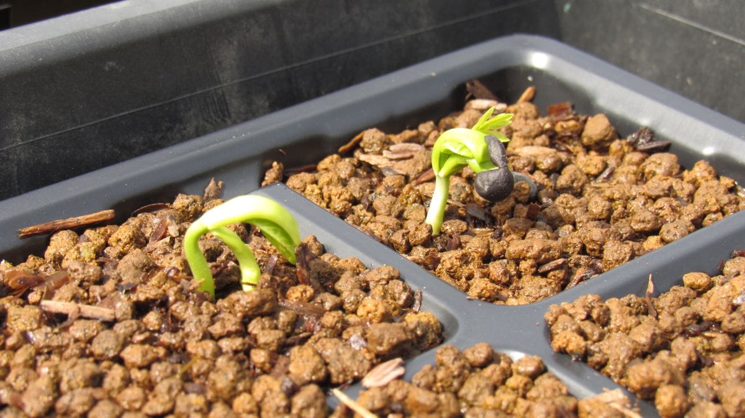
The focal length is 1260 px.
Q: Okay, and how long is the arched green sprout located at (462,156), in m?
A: 0.016 metres.
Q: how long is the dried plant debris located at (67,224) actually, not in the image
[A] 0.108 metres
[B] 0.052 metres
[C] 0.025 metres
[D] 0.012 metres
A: [D]
